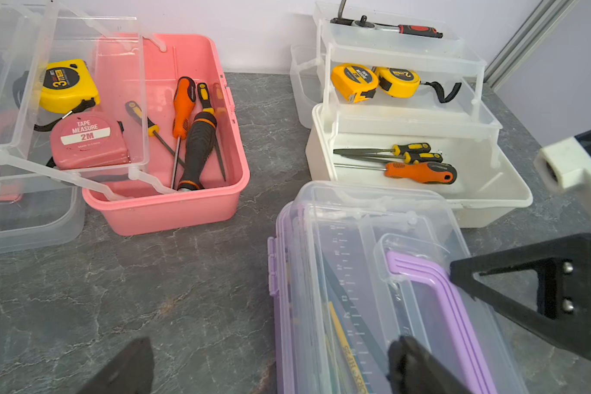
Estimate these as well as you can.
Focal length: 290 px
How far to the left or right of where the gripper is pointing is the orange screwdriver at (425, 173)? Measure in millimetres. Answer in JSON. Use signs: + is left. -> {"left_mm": -232}
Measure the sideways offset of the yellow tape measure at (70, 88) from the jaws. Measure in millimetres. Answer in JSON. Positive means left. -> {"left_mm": 195}
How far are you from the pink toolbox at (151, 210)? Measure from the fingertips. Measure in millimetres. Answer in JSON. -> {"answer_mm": 226}
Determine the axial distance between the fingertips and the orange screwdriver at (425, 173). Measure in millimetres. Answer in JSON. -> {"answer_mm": 326}
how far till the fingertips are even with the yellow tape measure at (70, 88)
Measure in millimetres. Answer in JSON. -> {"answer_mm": 239}
